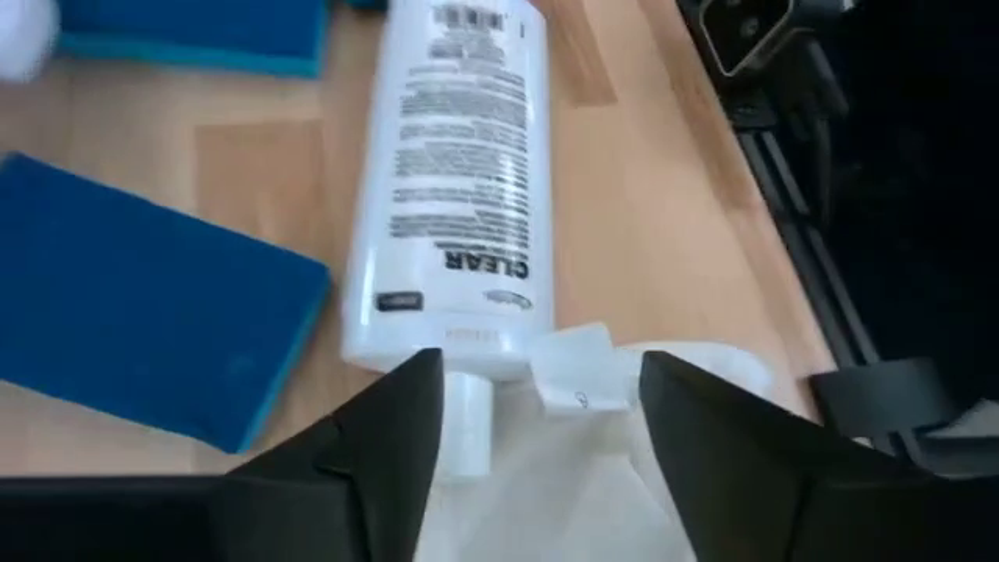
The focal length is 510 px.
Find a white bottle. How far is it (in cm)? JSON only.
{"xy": [448, 281], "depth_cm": 15.4}
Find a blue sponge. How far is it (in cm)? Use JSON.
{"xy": [161, 309], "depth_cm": 15.2}
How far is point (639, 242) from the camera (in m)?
0.210
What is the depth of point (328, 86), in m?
0.212
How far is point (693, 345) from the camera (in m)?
0.176
